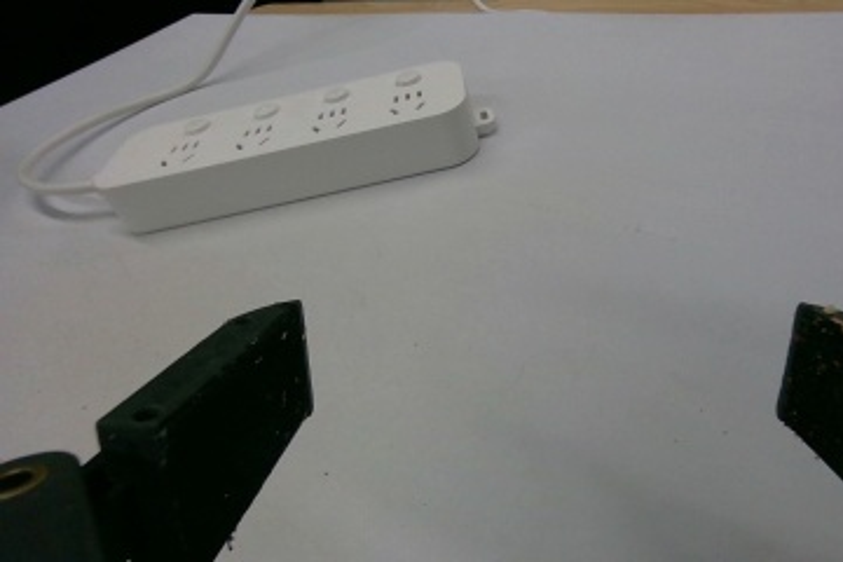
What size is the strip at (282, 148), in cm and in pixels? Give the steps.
True size ~ 19.7 cm
Opposite edges: (97, 189), (471, 108)
Apparent size = sqrt((471 - 97)**2 + (189 - 108)**2) = 383 px
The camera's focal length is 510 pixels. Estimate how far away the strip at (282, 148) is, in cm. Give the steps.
Depth = focal length * true size / apparent size = 510 * 19.7 / 383 = 26.2 cm
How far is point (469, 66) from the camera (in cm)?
35.8
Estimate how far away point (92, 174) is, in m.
0.349
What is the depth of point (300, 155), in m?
0.257
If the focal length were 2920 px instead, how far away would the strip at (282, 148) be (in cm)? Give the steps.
Depth = focal length * true size / apparent size = 2920 * 19.7 / 383 = 150.2 cm
